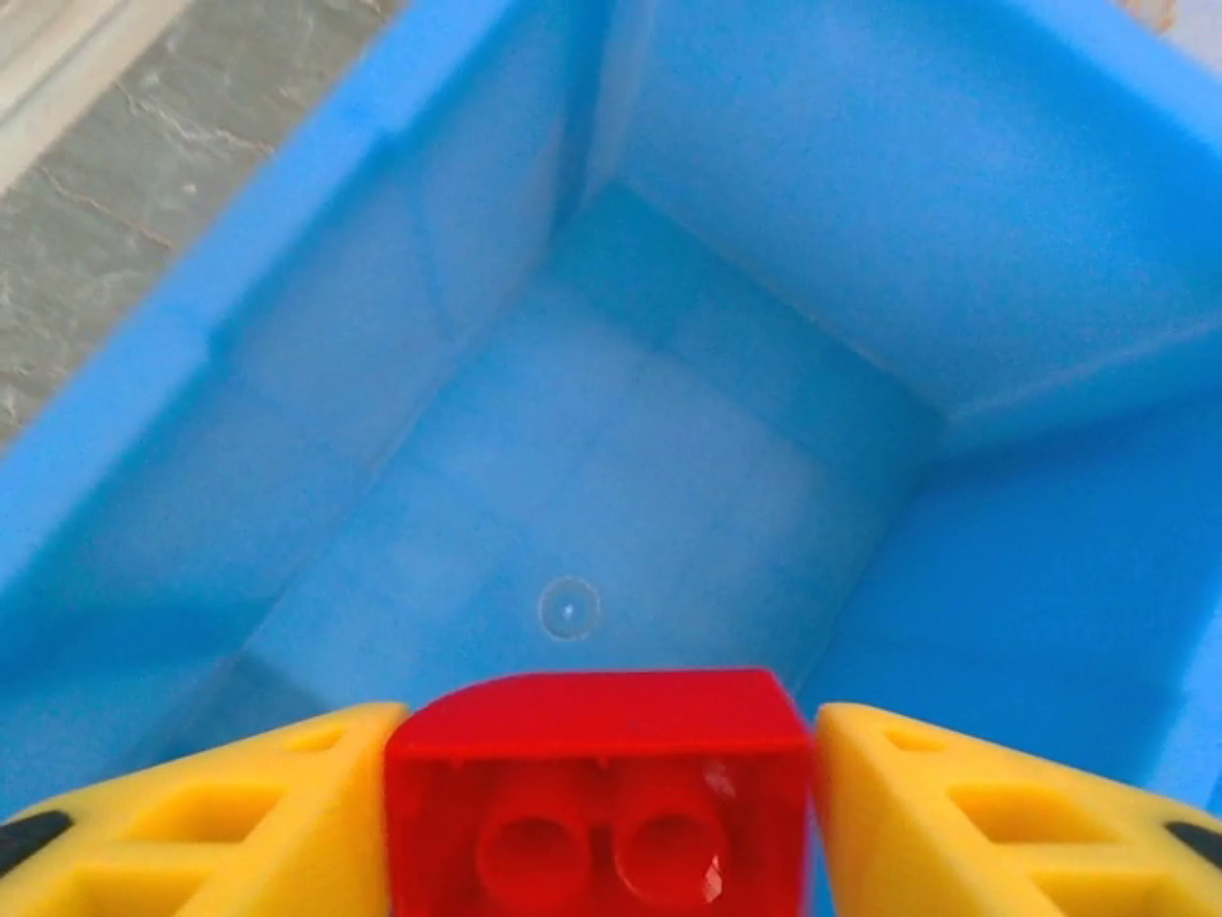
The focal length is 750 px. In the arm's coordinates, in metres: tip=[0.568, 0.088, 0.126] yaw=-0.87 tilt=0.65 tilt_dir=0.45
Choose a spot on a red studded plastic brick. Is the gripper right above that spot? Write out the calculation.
Red studded plastic brick: pixel (625, 793)
Where the gripper would land: (611, 738)
Offset right in the picture ≈ -0.001 m
Offset up in the picture ≈ -0.002 m
Picture right, in the arm's axes = (cos(yaw), sin(yaw)) = (cos(-0.87), sin(-0.87)) = (0.645, -0.764)
Picture up, in the arm's axes = (-sin(yaw), cos(yaw)) = (0.764, 0.645)
Move = offset right · picture right + offset up · picture up = -0.001 · (0.645, -0.764) + (-0.002) · (0.764, 0.645) = (-0.002, -0.001) m
Target = tip + move = (0.568, 0.088) + (-0.002, -0.001) = (0.566, 0.087) m
Length of the move = √((-0.002)² + (-0.001)²) = 0.002 m
Lined up (within 0.02 m)? 0.002 < 0.02, so yes
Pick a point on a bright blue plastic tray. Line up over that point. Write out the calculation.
Bright blue plastic tray: pixel (676, 333)
Where the gripper would land: (611, 738)
Offset right in the picture ≈ 0.038 m
Offset up in the picture ≈ 0.090 m
Picture right, in the arm's axes = (cos(yaw), sin(yaw)) = (cos(-0.87), sin(-0.87)) = (0.645, -0.764)
Picture up, in the arm's axes = (-sin(yaw), cos(yaw)) = (0.764, 0.645)
Move = offset right · picture right + offset up · picture up = 0.038 · (0.645, -0.764) + 0.090 · (0.764, 0.645) = (0.093, 0.029) m
Target = tip + move = (0.568, 0.088) + (0.093, 0.029) = (0.661, 0.117) m
Length of the move = √(0.093² + 0.029²) = 0.097 m
Lined up to begin with (within 0.02 m)? 0.097 ≥ 0.02, so no
